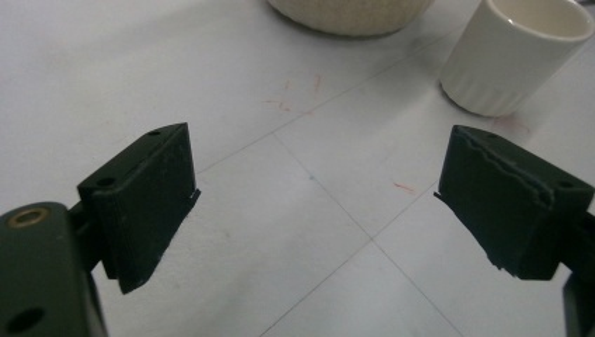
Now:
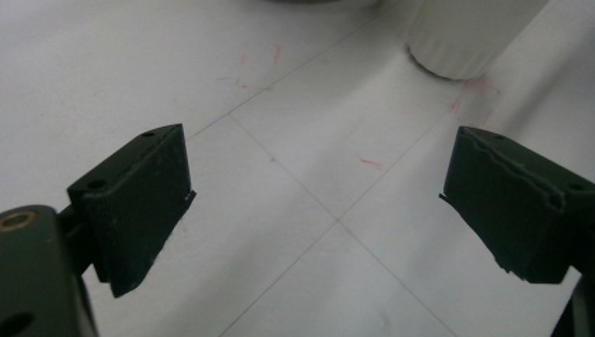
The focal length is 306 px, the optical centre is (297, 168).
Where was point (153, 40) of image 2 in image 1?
[207, 64]
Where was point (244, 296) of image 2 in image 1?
[281, 304]
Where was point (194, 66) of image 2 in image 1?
[242, 89]
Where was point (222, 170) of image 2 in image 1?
[264, 183]
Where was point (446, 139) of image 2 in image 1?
hidden
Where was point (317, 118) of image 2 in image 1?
[354, 143]
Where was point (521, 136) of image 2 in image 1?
hidden
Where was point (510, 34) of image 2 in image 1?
[541, 76]
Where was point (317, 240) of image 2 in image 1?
[352, 256]
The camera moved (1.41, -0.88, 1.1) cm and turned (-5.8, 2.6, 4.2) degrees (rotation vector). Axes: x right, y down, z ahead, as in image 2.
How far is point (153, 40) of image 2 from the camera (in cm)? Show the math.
Match in image 1: (207, 64)
Lens distortion: small
Without the rotation = (207, 64) rotated by (5.8, -2.6, -4.2) degrees = (179, 34)
Parallax in x = 179 - 153 = 26 px
Pixels from centre = 179 - 297 = -118 px
Depth = (focal length · move right - pixels from centre · move ahead) / parallax = (306 · 1.41 - (-118) · 1.1) / 26 = (431.46 - (-129.8)) / 26 = 561.26 / 26 = 21.6 cm
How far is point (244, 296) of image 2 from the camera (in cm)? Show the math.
Match in image 1: (281, 304)
Lens distortion: small
Without the rotation = (281, 304) rotated by (5.8, -2.6, -4.2) degrees = (276, 270)
Parallax in x = 276 - 244 = 32 px
Pixels from centre = 276 - 297 = -21 px
Depth = (focal length · move right - pixels from centre · move ahead) / parallax = (306 · 1.41 - (-21) · 1.1) / 32 = (431.46 - (-23.1)) / 32 = 454.56 / 32 = 14.2 cm
